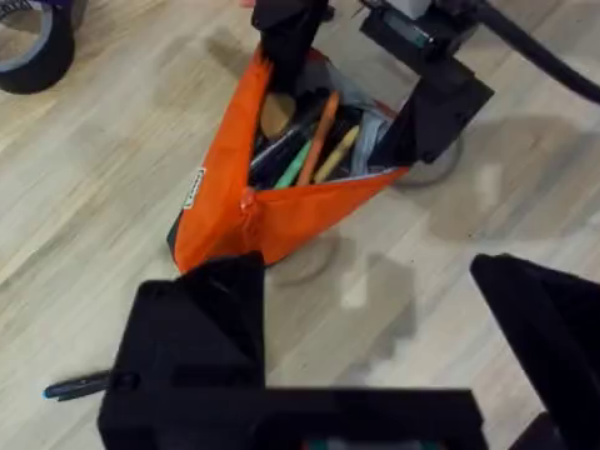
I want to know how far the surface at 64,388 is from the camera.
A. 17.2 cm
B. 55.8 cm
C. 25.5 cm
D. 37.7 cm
D. 37.7 cm
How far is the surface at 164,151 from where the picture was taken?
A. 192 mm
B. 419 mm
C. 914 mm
B. 419 mm
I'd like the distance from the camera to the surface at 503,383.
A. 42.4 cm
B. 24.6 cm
A. 42.4 cm
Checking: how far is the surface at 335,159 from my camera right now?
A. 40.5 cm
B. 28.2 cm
A. 40.5 cm
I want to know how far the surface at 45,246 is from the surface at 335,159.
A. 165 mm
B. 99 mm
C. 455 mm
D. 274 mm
D. 274 mm
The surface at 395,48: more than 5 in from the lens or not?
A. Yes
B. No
A. Yes
